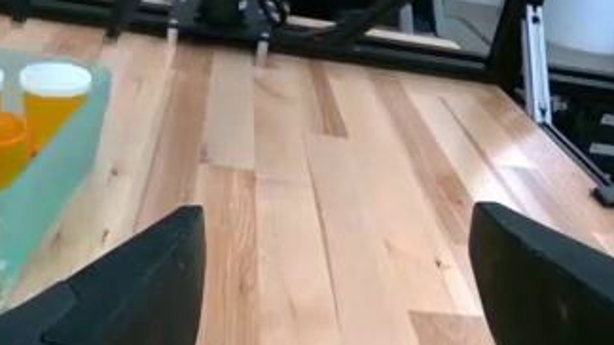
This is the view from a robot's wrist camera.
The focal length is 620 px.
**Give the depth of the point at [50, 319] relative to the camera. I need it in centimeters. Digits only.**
6.7

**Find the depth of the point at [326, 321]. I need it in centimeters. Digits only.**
34.6

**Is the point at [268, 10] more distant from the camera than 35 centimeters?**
Yes.

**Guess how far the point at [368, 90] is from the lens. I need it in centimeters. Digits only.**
69.0

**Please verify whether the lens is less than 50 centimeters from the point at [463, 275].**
Yes.

